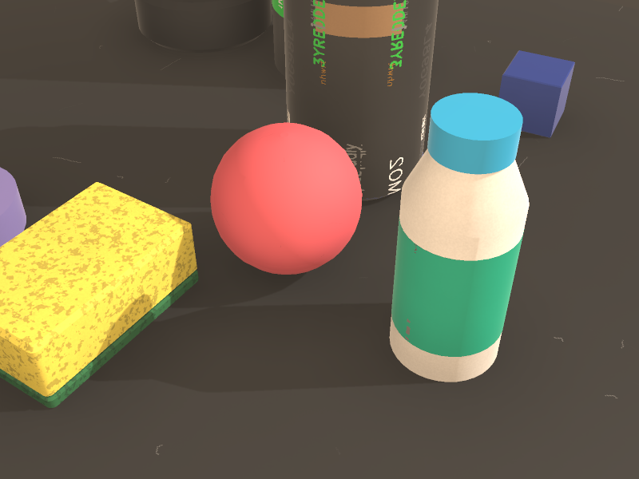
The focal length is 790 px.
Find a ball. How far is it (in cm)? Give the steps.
Pixel: (286, 198)
Endpoints: (233, 145), (339, 252)
Span in the image = sqrt((339 - 233)^2 + (252 - 145)^2) = 151 px
True span ≈ 6.4 cm
Depth = focal length * true span / span in the image = 790 * 6.4 / 151 = 33.5 cm
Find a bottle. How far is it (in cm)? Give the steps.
Pixel: (458, 239)
Endpoints: (398, 224), (519, 249)
Span in the image = sqrt((519 - 398)^2 + (249 - 224)^2) = 124 px
True span ≈ 4.3 cm
Depth = focal length * true span / span in the image = 790 * 4.3 / 124 = 27.4 cm
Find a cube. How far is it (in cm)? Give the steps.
Pixel: (537, 90)
Endpoints: (524, 131), (541, 55)
Span in the image = sqrt((541 - 524)^2 + (131 - 55)^2) = 78 px
True span ≈ 4.4 cm
Depth = focal length * true span / span in the image = 790 * 4.4 / 78 = 44.6 cm
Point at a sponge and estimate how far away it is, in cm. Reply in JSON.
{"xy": [86, 287], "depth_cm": 30.4}
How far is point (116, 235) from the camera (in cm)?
32.8
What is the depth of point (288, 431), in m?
0.294
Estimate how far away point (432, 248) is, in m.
0.272
